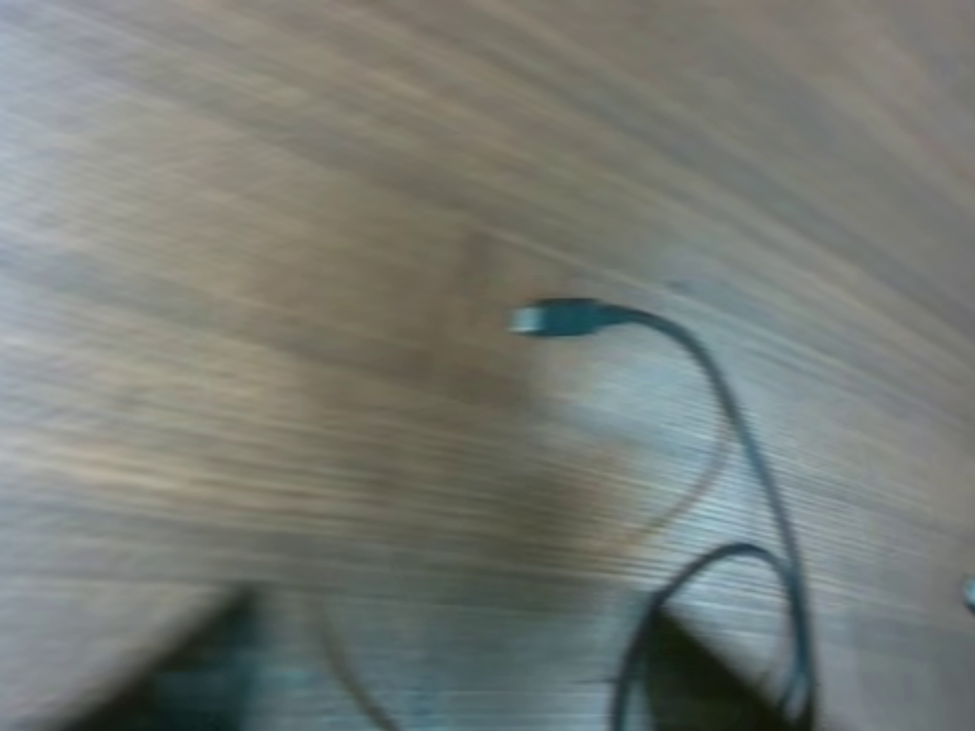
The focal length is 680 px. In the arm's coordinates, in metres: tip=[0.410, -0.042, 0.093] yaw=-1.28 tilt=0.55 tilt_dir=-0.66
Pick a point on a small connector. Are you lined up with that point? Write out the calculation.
Small connector: pixel (549, 318)
Going straight down, the gripper lands at: (282, 450)
Error right in the image: about 0.088 m
Error up in the image: about 0.035 m
Image right, in the arm's axes = (cos(yaw), sin(yaw)) = (cos(-1.28), sin(-1.28)) = (0.287, -0.958)
Image up, in the arm's axes = (-sin(yaw), cos(yaw)) = (0.958, 0.287)
Move = error right * image right + error up * image up = 0.088 * (0.287, -0.958) + 0.035 * (0.958, 0.287) = (0.059, -0.074) m
Goal = tip + move = (0.410, -0.042) + (0.059, -0.074) = (0.469, -0.116) m
Length of the move = sqrt(0.059^2 + (-0.074)^2) = 0.095 m
Lined up (within 0.02 m)? 0.095 >= 0.02, so no
